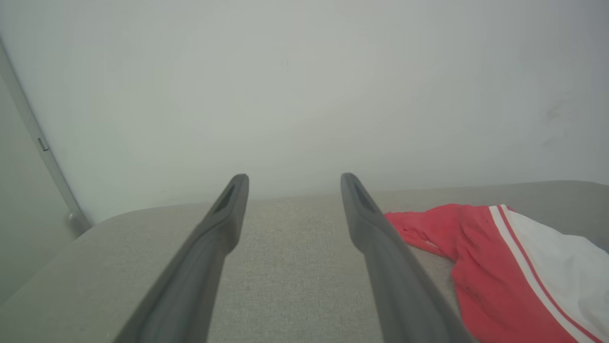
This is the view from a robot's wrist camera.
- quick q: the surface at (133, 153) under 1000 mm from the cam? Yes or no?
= yes
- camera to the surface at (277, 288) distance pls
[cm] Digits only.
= 27.2
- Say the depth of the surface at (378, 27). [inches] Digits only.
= 20.7
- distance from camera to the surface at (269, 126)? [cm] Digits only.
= 60.8
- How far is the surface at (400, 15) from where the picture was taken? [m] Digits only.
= 0.517
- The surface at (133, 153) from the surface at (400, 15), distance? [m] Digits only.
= 0.757
